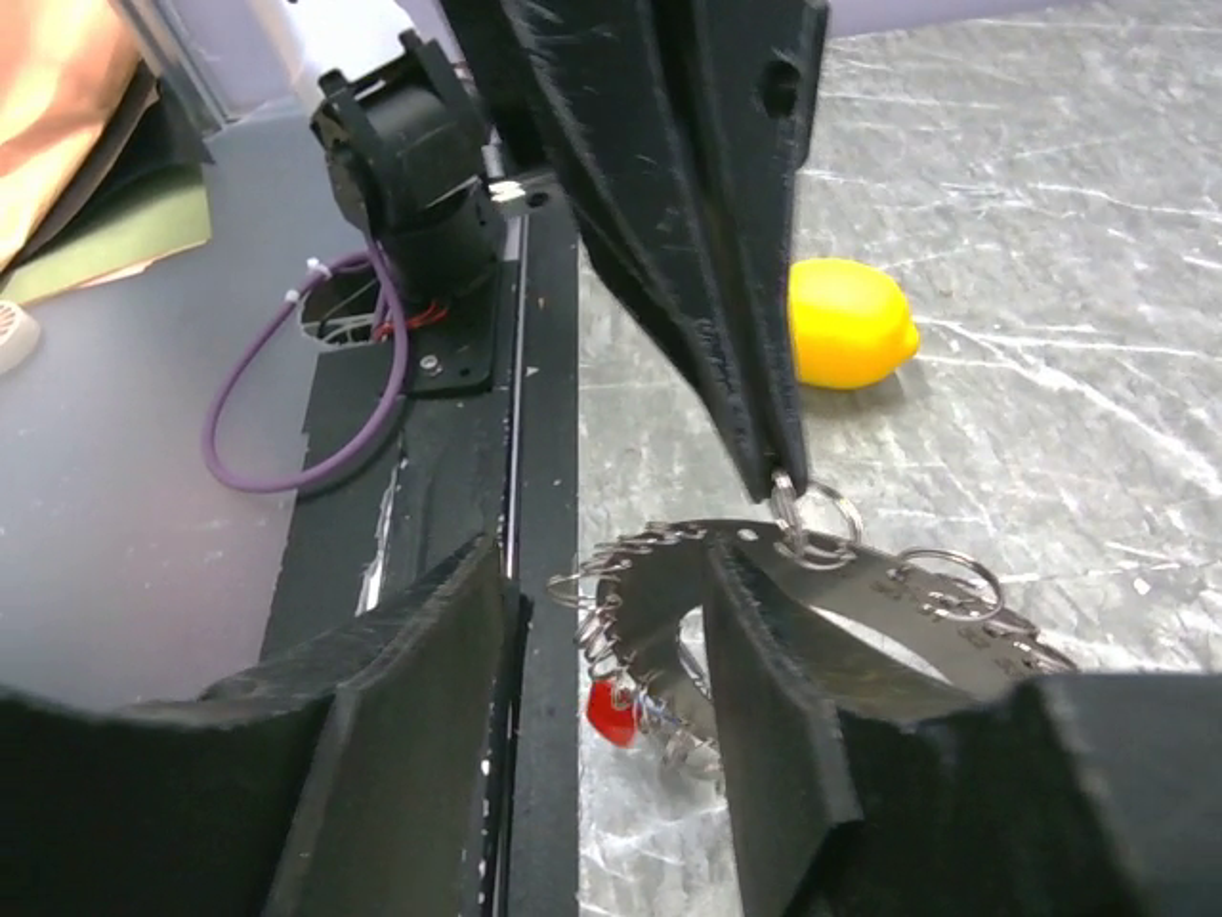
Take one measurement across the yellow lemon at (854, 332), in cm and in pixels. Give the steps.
Real span ≈ 6.5 cm
Edges: (854, 262), (854, 388)
Apparent span = 388 - 262 = 126 px
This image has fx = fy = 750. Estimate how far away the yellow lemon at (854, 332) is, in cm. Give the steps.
Depth = focal length * real span / apparent span = 750 * 6.5 / 126 = 38.7 cm
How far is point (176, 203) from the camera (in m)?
0.602
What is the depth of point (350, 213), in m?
0.423
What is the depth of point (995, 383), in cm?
40.6
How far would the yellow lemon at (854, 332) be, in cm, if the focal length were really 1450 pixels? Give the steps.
Depth = focal length * real span / apparent span = 1450 * 6.5 / 126 = 74.8 cm
